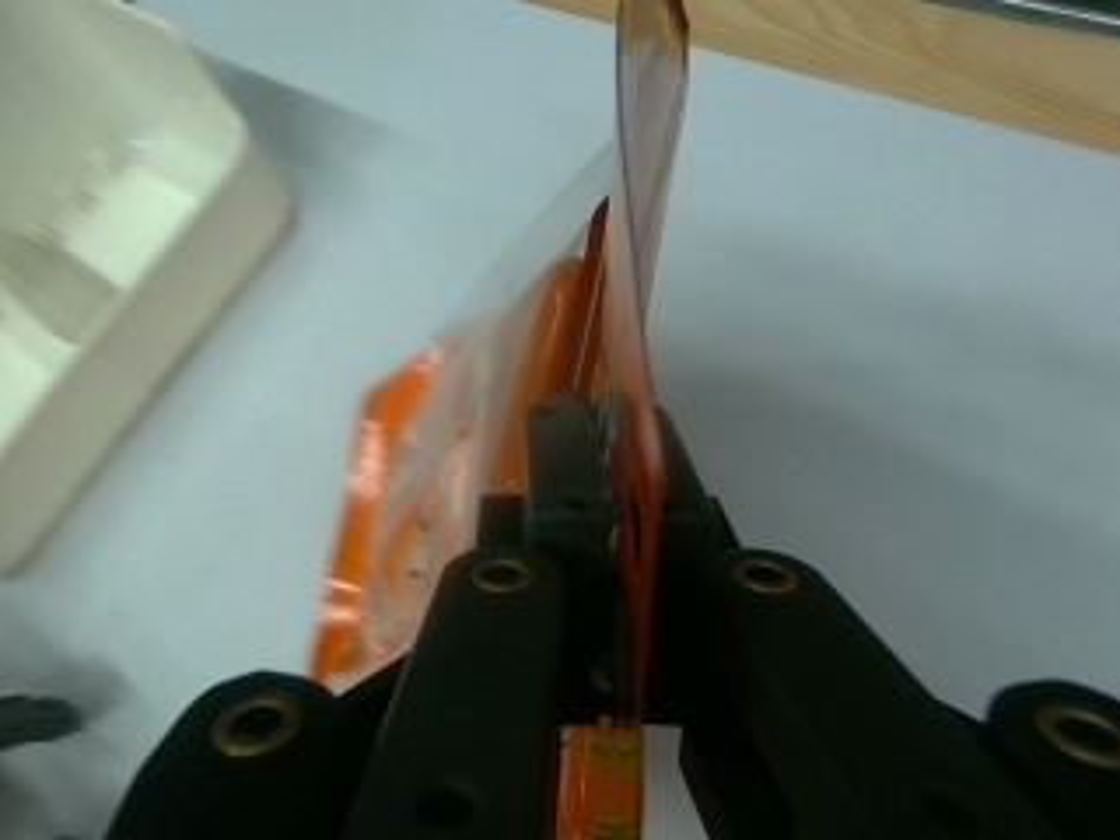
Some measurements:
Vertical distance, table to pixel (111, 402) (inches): 1.0
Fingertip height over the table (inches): 5.8
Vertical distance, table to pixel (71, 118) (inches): 1.5
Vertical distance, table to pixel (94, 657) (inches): 0.0
